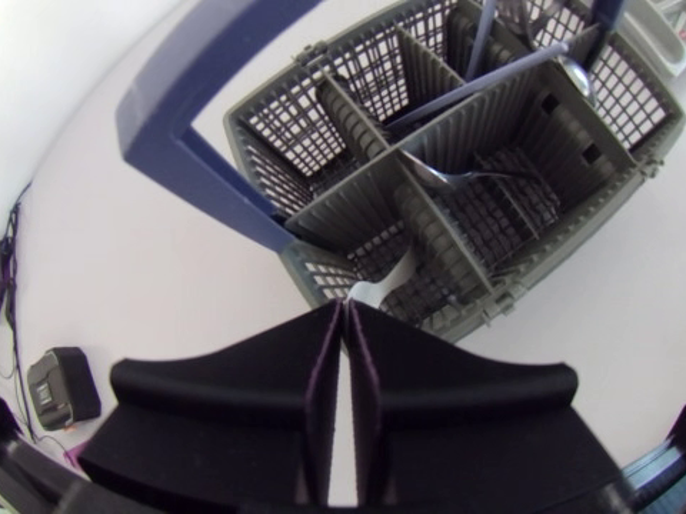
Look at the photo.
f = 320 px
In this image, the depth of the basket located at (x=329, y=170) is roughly 24.1 cm.
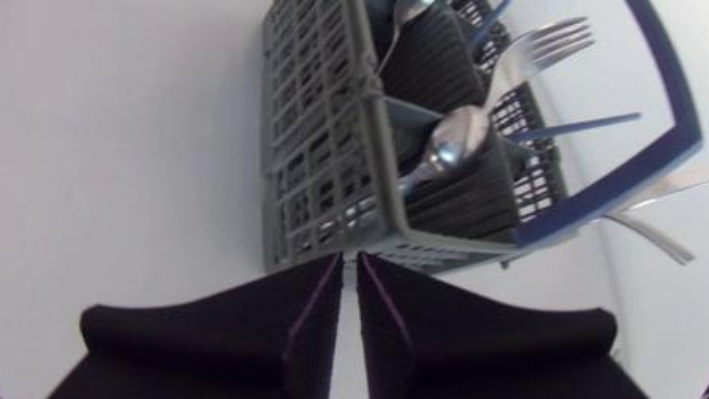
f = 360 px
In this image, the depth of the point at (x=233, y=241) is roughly 19.5 cm.
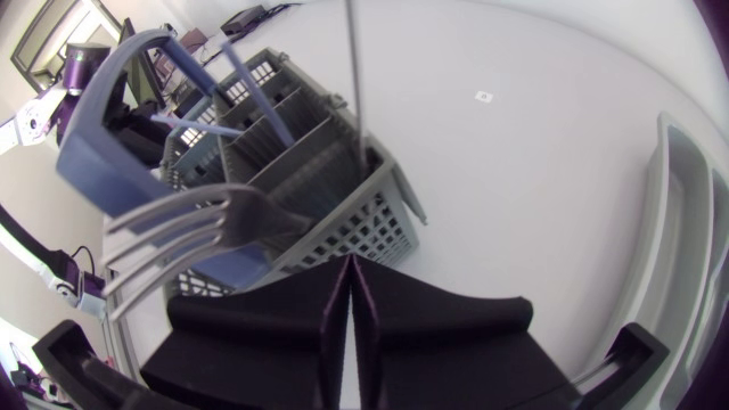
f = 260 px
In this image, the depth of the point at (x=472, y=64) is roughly 27.6 cm.
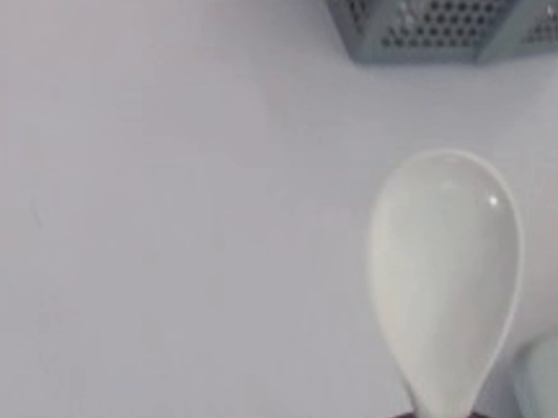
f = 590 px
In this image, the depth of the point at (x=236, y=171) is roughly 23.3 cm.
